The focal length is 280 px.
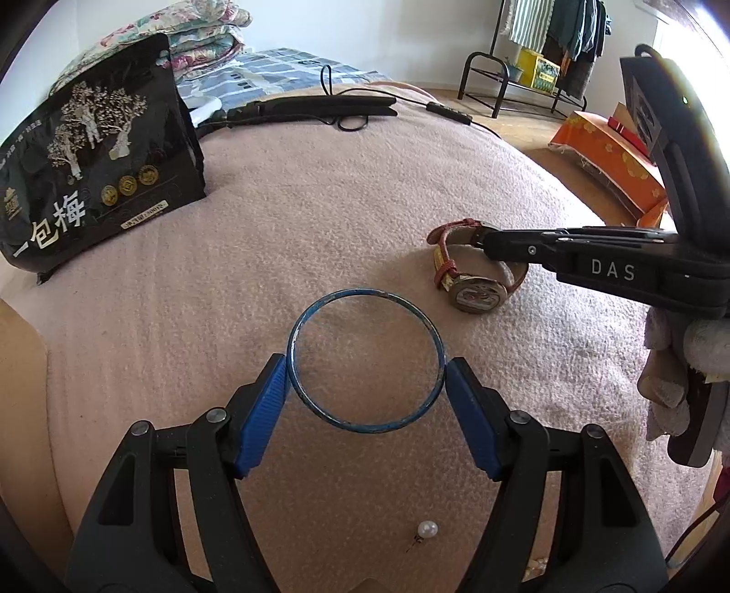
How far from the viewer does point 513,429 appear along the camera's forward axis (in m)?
0.067

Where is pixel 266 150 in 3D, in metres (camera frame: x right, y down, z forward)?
(-0.098, -0.136, 0.243)

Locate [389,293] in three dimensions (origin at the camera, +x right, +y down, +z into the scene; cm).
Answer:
(1.2, 0.3, 15.0)

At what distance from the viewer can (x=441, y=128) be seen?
0.989ft

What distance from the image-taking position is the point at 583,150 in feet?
3.259

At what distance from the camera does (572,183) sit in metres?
0.971

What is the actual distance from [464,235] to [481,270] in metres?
0.024

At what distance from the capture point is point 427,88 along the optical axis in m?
1.545

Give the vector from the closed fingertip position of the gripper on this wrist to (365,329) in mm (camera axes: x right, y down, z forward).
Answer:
(0, -14, 9)

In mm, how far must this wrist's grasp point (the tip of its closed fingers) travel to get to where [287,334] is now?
41

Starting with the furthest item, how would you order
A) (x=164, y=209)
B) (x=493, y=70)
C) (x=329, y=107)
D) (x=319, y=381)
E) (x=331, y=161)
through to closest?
(x=493, y=70)
(x=329, y=107)
(x=331, y=161)
(x=164, y=209)
(x=319, y=381)

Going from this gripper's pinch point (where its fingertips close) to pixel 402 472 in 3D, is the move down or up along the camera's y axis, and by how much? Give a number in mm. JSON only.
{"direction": "down", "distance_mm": 44}

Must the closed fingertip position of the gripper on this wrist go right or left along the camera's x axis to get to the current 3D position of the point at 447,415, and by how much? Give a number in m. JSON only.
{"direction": "right", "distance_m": 0.038}

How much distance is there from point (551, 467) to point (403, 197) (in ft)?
0.635

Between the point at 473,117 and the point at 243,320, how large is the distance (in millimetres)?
1617

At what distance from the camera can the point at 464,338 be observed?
0.462 ft

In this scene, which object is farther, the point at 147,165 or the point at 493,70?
the point at 493,70

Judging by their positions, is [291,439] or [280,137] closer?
[291,439]

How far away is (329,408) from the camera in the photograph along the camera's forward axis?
0.115 metres

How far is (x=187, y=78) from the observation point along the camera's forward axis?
0.576 metres

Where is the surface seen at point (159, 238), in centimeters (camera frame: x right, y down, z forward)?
(-15.5, -3.7, 16.7)

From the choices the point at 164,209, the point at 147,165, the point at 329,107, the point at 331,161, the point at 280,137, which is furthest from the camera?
the point at 329,107

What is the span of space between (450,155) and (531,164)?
126 mm

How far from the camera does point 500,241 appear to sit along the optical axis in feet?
0.492

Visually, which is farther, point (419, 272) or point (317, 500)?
point (419, 272)

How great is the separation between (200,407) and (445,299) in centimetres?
14.0

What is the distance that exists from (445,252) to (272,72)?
742 mm
